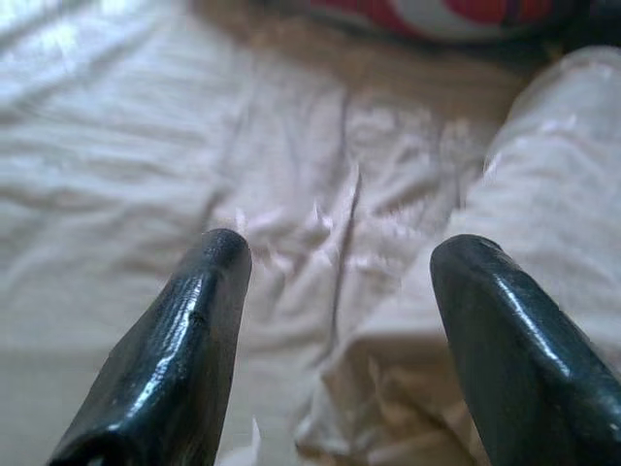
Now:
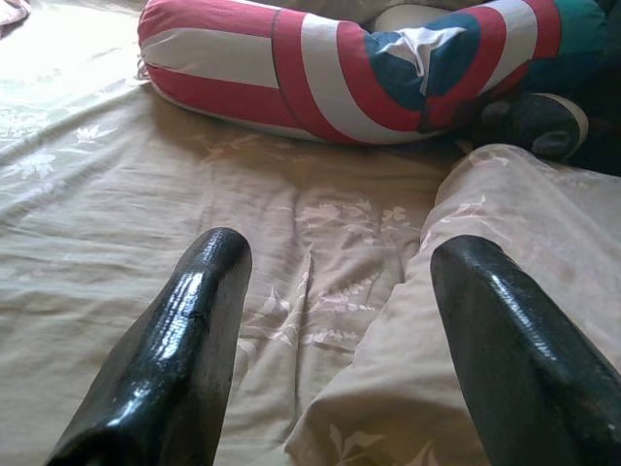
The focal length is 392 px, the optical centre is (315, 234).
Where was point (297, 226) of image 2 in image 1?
[346, 133]
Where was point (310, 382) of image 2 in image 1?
[349, 308]
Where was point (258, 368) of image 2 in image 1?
[295, 288]
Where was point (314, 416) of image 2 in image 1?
[353, 351]
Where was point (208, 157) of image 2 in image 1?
[249, 42]
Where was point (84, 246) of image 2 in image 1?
[114, 138]
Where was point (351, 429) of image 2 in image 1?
[390, 363]
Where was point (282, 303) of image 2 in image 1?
[325, 219]
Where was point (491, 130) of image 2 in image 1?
[597, 29]
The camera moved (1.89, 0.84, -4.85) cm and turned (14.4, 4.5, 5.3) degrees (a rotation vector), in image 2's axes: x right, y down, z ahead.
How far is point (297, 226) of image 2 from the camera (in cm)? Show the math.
In image 1: (346, 133)
Lens distortion: small
With the camera's turn undone = (346, 133) rotated by (-14.4, -4.5, -5.3) degrees = (310, 233)
Parallax in x = 310 - 297 = 13 px
Pixels from centre = 310 - 315 = -5 px
Depth = (focal length * move right - pixels from centre * move ahead) / parallax = (392 * 1.89 - (-5) * (-4.85)) / 13 = (740.88 - 24.25) / 13 = 716.63 / 13 = 55.1 cm
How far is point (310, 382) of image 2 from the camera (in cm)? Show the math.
In image 1: (349, 308)
Lens distortion: small
With the camera's turn undone = (349, 308) rotated by (-14.4, -4.5, -5.3) degrees = (332, 414)
Parallax in y = 414 - 382 = 32 px
Pixels from centre = 414 - 234 = 180 px
Depth = (focal length * move down - pixels from centre * move ahead) / parallax = (392 * 0.84 - 180 * (-4.85)) / 32 = (329.28 - (-873)) / 32 = 1202.28 / 32 = 37.6 cm
